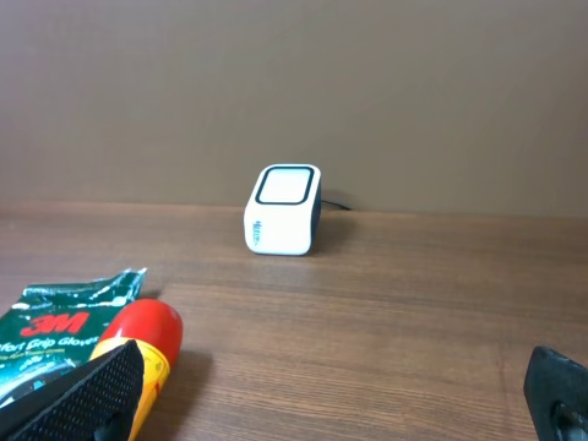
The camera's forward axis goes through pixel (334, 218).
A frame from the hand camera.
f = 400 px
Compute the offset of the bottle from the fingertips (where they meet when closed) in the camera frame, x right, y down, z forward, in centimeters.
-14.9, 4.9, 22.4

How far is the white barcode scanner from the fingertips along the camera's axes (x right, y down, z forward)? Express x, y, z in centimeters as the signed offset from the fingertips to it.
-6.5, -5.8, 42.9

